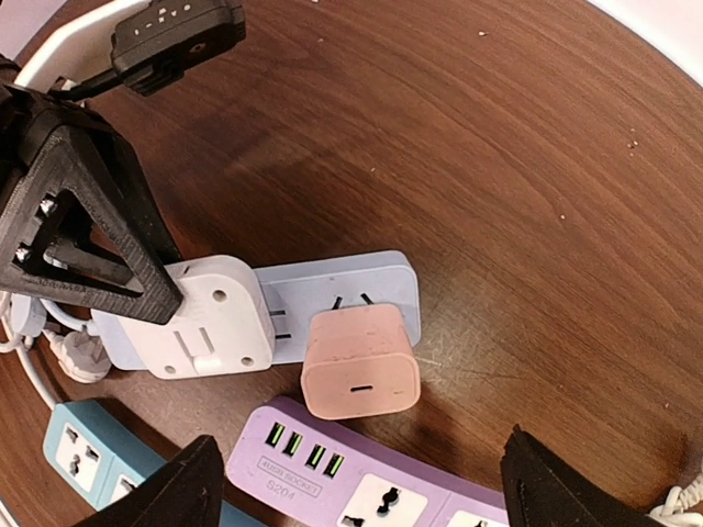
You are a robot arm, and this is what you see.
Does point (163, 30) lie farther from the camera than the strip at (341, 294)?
no
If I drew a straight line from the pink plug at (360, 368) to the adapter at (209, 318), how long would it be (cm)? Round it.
7 cm
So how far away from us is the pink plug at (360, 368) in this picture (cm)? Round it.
13 cm
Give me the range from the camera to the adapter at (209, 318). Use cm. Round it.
14 cm
